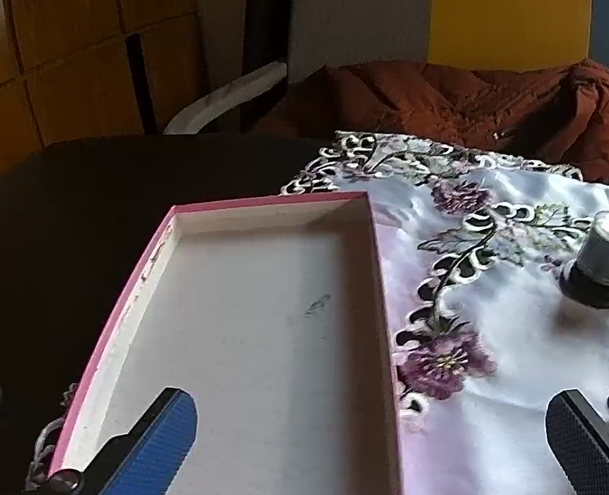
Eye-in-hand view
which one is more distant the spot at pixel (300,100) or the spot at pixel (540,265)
The spot at pixel (300,100)
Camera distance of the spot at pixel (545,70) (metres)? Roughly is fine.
0.68 m
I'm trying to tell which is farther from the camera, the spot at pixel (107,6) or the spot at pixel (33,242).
The spot at pixel (107,6)
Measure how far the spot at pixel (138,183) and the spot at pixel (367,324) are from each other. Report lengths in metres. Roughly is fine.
0.38 m
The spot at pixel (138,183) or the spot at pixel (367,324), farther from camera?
The spot at pixel (138,183)
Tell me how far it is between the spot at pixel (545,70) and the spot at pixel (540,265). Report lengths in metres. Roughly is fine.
0.60 m
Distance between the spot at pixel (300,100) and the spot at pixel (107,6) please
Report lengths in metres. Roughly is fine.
0.68 m
